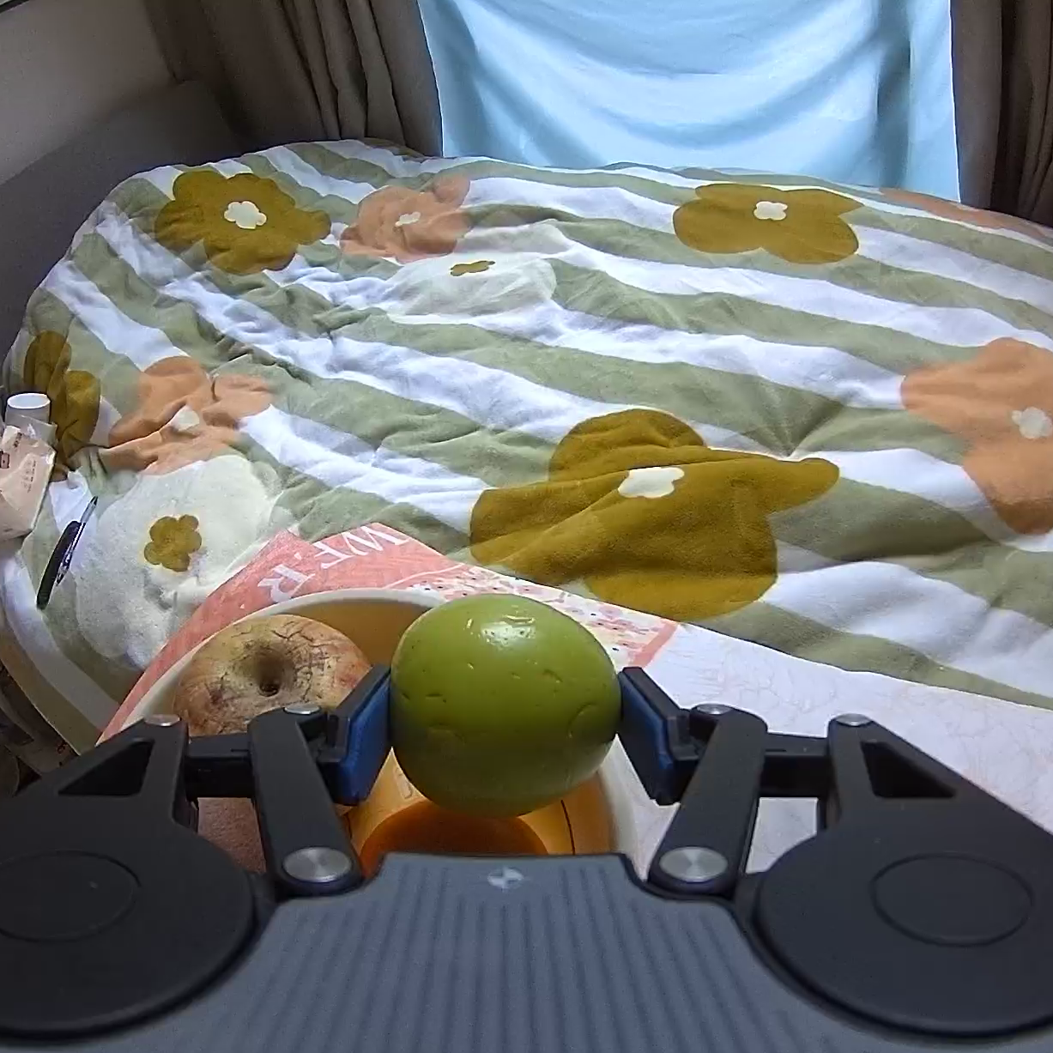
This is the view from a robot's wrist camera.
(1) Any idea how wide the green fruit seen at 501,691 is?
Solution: That'd be about 0.046 m.
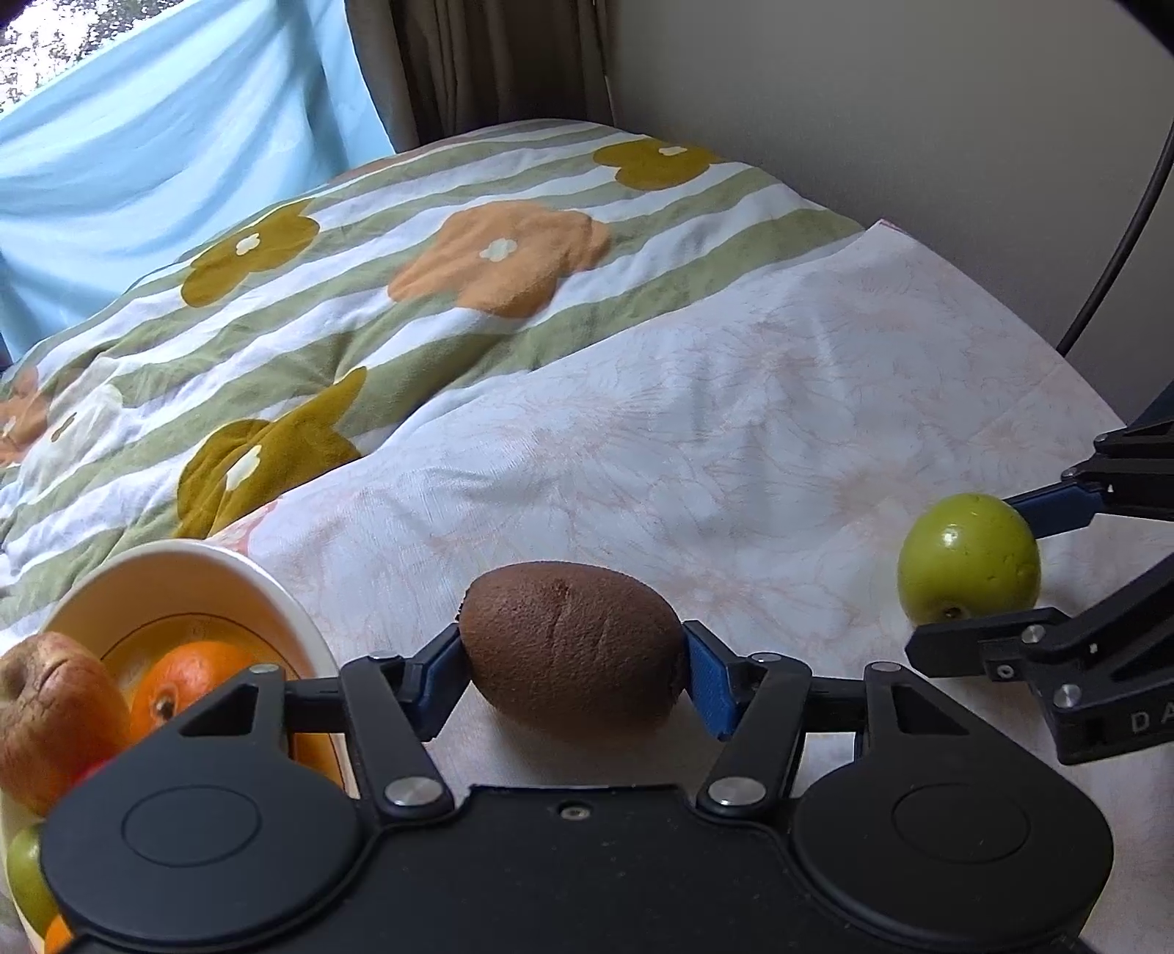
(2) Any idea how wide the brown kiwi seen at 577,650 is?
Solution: That'd be about 0.054 m.
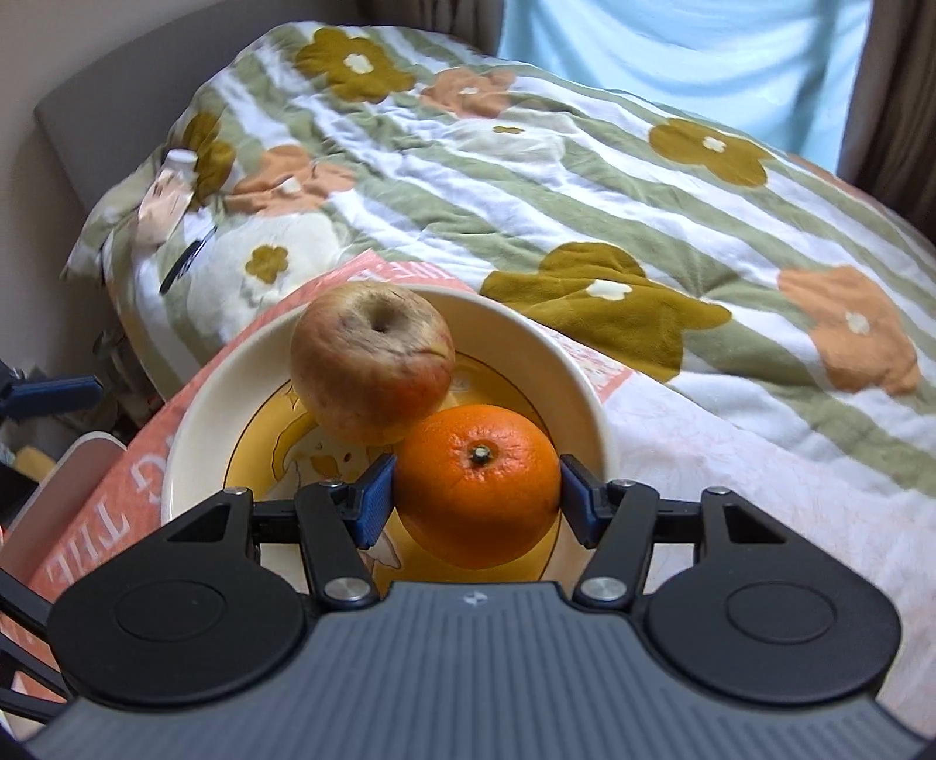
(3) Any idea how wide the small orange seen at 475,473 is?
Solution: That'd be about 0.048 m.
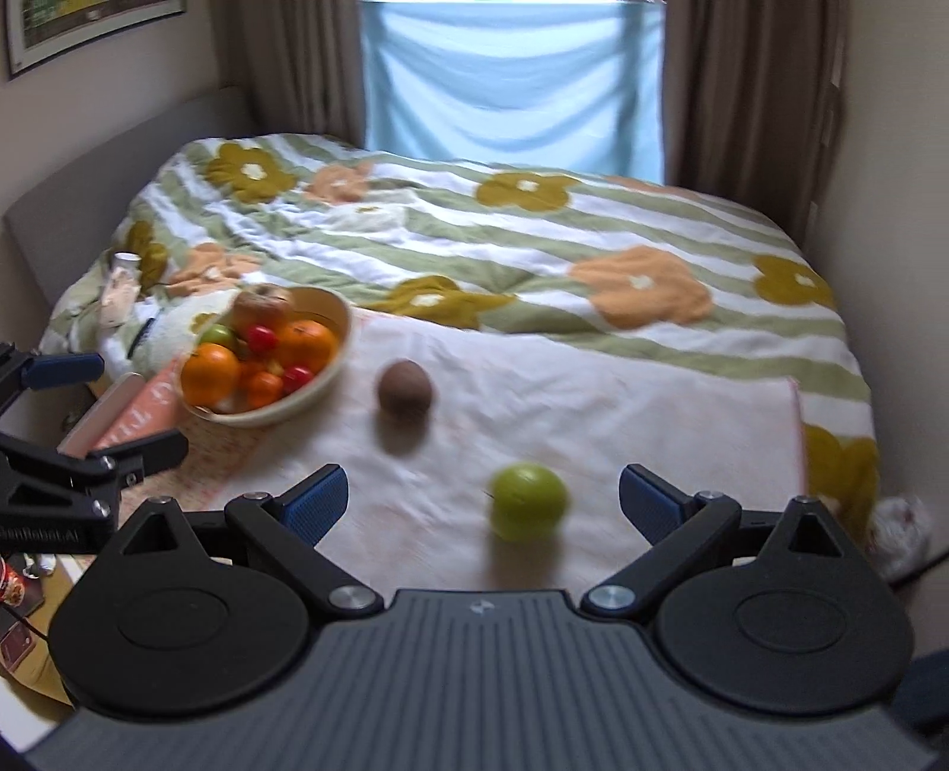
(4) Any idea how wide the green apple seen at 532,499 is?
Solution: That'd be about 0.048 m.
